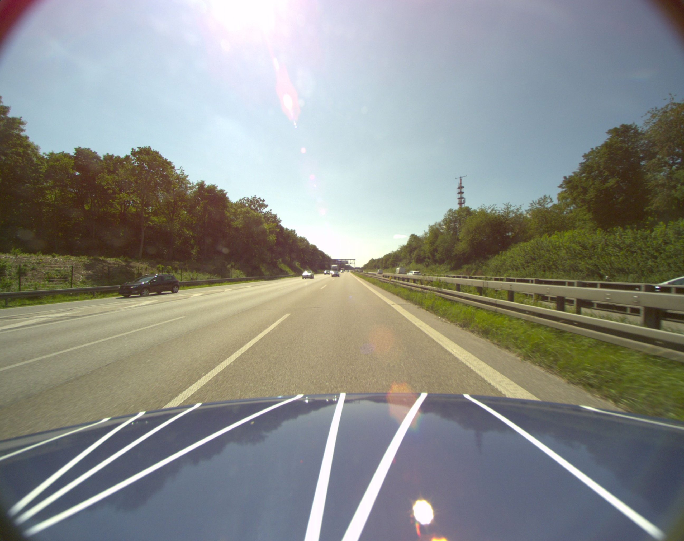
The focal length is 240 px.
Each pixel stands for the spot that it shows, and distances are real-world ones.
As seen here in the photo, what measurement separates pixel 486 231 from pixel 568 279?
24484 millimetres

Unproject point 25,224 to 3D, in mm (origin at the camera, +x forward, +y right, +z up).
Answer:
(29811, -39442, 5963)

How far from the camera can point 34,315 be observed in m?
10.8

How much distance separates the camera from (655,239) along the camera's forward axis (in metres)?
22.0

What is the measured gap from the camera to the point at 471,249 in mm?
53926

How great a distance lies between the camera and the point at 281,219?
247 ft

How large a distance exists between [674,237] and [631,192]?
748cm

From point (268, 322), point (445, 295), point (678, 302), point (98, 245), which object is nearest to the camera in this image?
point (678, 302)

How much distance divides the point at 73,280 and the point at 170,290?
8.26 meters

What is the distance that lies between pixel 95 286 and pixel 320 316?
22230 millimetres

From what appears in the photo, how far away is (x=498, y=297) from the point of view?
7162 millimetres

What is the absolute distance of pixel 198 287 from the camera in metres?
26.1

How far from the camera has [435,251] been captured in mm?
78568

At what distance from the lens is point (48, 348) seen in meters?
5.67

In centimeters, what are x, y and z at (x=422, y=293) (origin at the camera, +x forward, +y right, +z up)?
(1030, 339, -86)

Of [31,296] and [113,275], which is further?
[113,275]

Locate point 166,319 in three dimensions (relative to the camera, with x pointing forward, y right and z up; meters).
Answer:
(8.78, -6.49, -1.69)

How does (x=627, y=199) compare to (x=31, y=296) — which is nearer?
(x=31, y=296)

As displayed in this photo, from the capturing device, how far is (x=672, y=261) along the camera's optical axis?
1958 centimetres

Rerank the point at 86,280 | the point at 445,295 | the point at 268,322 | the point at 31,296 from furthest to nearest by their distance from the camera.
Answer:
1. the point at 86,280
2. the point at 31,296
3. the point at 445,295
4. the point at 268,322

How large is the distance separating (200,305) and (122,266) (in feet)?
68.6

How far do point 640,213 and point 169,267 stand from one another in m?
54.7
